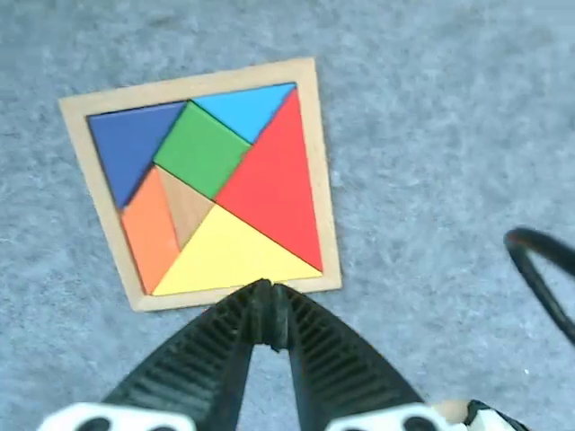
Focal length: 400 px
- What distance is pixel (199, 348) from the camera at?
- Approx. 9.3 centimeters
- From the camera's point of view, is the yellow triangle at (225, 256) more than 49 centimeters away?
- No
- Report the point-to-point distance between the tan triangle at (186, 206) and the square wooden tray at (323, 162).
- Approx. 7.3 centimeters
- What's the camera's distance to pixel (294, 299)?
- Approx. 11.7 centimeters
- Checking: how far is the green square at (202, 149) from the yellow triangle at (225, 256)?
- Approx. 5.8 centimeters
- In three-dimensional space, how far apart are the light blue triangle at (247, 108) and the red triangle at (274, 184)?
- Approx. 3.8 centimeters
- What's the camera depth reading for the light blue triangle at (247, 108)?
- Approx. 18.6 centimeters
- What is the depth value of pixel (84, 400)?
- Approx. 26.8 centimeters
